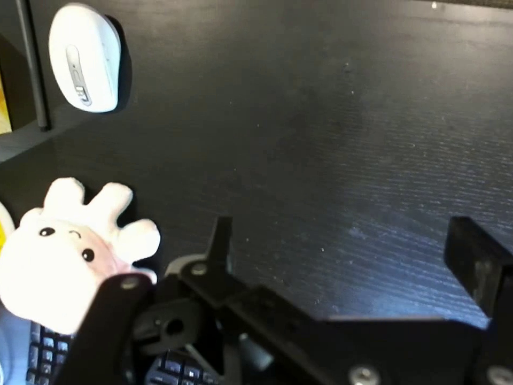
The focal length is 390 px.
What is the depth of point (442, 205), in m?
0.380
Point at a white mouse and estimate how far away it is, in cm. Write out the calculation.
Position in the image: (83, 33)
Edges: (49, 55), (119, 59)
Size in the image = sqrt((119 - 49)**2 + (59 - 55)**2) = 70 px
Physical size ~ 6.3 cm
Distance from the camera = focal length * physical size / size in the image = 390 * 6.3 / 70 = 35.1 cm
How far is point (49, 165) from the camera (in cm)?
43.9
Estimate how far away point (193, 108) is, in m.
0.392
